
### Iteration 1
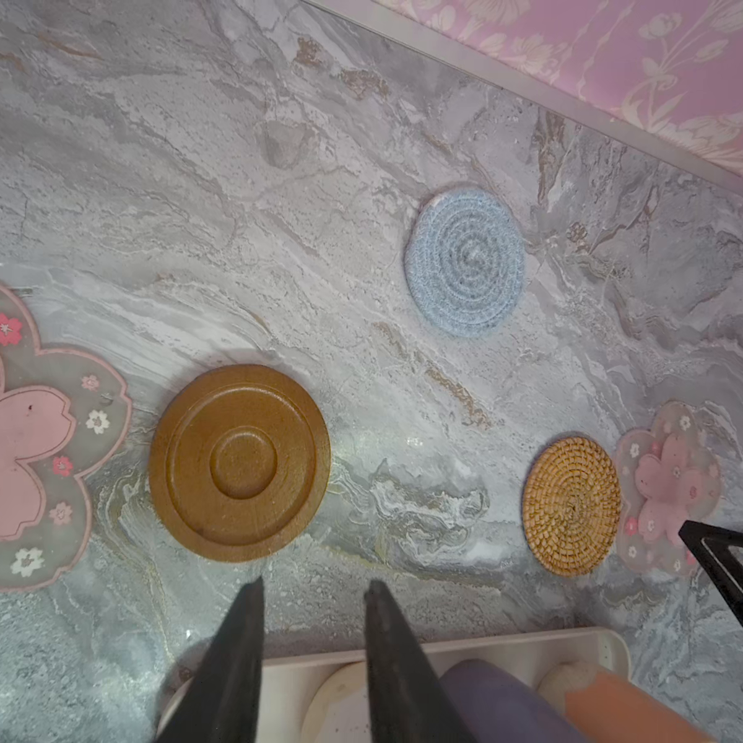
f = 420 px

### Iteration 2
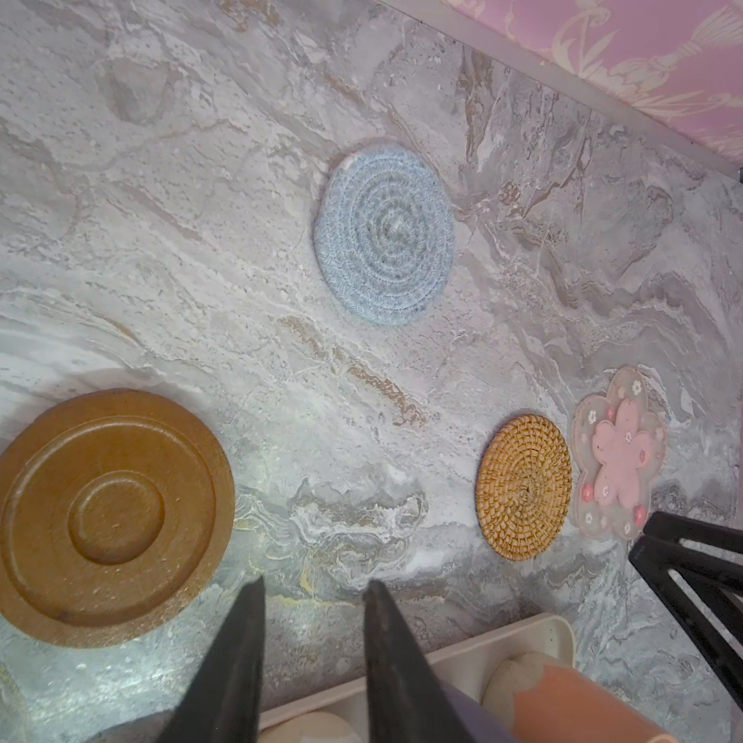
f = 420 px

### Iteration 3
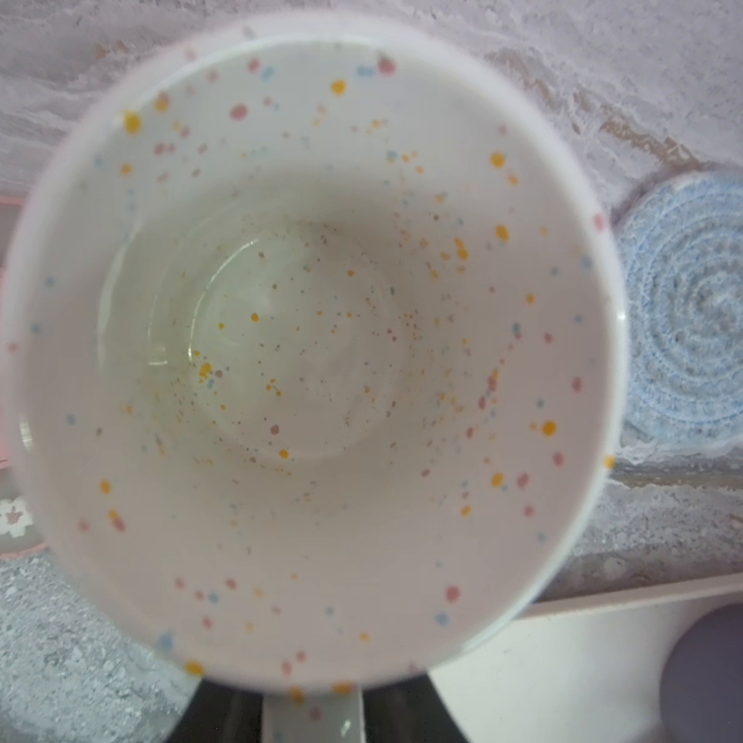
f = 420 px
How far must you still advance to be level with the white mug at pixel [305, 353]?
71 millimetres
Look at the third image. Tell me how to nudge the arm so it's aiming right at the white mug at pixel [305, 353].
Left by 2 millimetres, up by 25 millimetres
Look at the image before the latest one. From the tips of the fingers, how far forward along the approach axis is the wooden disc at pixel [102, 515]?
84 millimetres
